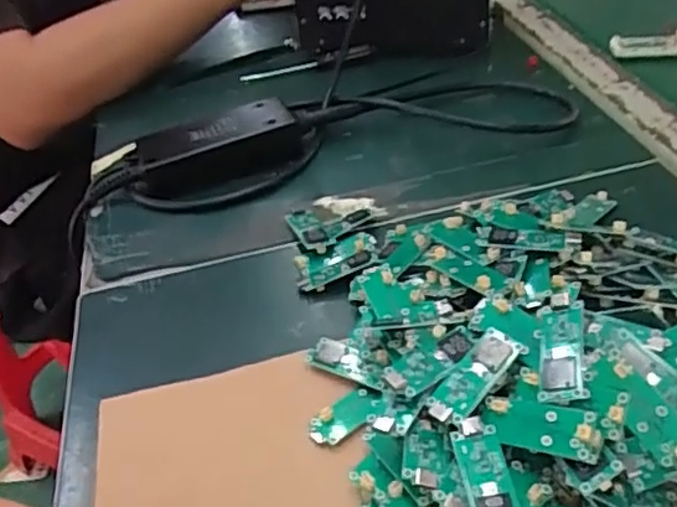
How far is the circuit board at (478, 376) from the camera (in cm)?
30.9
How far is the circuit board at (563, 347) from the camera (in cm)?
30.6
